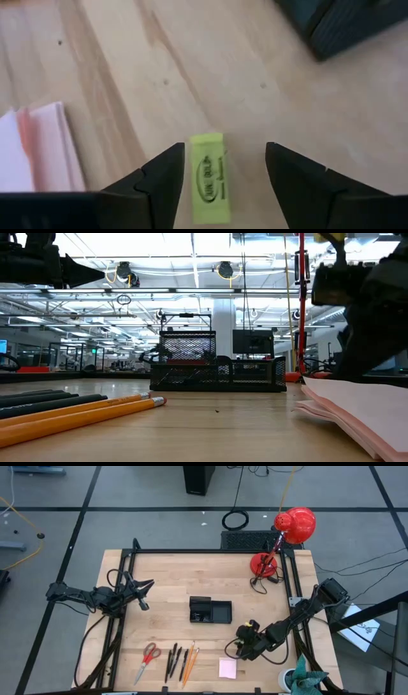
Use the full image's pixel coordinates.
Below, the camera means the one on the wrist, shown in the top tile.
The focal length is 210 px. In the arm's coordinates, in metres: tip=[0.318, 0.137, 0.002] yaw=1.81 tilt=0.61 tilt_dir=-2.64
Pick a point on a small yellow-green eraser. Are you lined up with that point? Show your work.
Small yellow-green eraser: at (209, 187)
Spot straight below the gripper: (226, 150)
Error right in the picture ≈ -0.010 m
Error up in the picture ≈ -0.020 m
Picture right, in the arm's axes = (cos(yaw), sin(yaw)) = (cos(1.81), sin(1.81)) = (-0.237, 0.972)
Picture up, in the arm's axes = (-sin(yaw), cos(yaw)) = (-0.972, -0.237)
Move = error right × picture right + error up × picture up = -0.010 × (-0.237, 0.972) + (-0.020) × (-0.972, -0.237) = (0.022, -0.005) m
Target = tip + move = (0.318, 0.137) + (0.022, -0.005) = (0.340, 0.132) m
Length of the move = √(0.022² + (-0.005)²) = 0.023 m
Lined up (within 0.02 m)? 0.023 ≥ 0.02, so no
